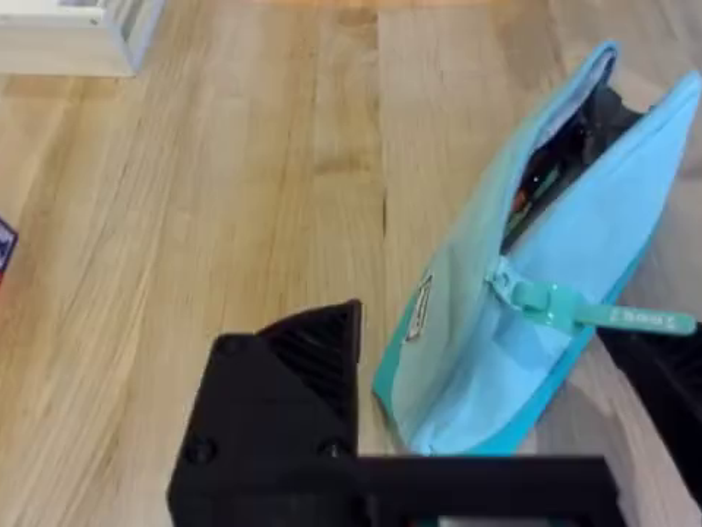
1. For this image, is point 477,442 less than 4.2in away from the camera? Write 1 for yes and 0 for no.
0
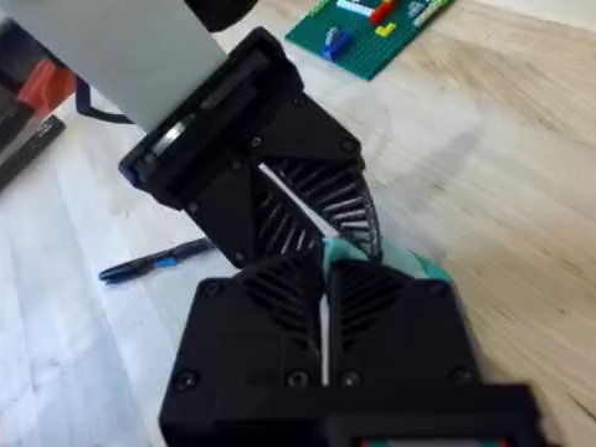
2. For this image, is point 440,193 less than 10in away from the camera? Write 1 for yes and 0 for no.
0
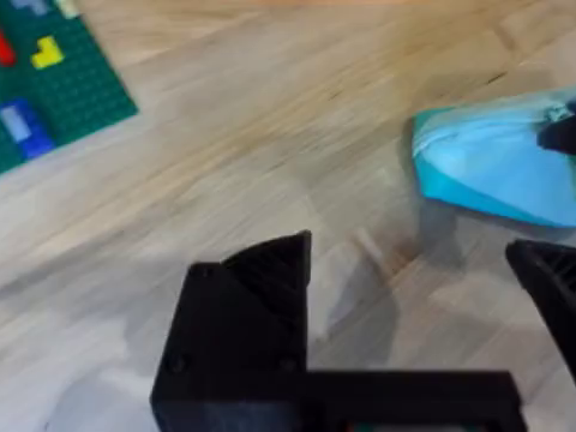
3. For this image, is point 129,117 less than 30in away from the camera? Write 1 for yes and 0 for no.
1
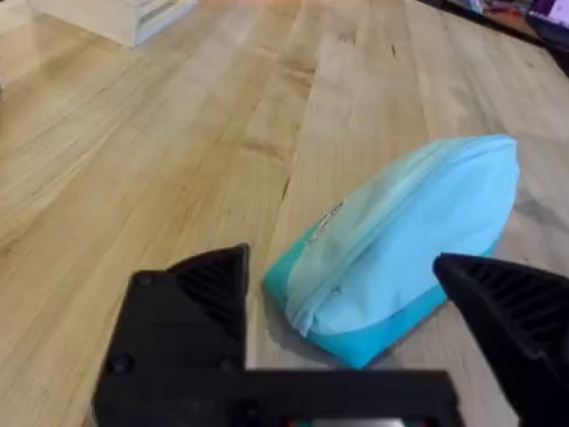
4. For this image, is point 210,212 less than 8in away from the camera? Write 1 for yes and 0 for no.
0
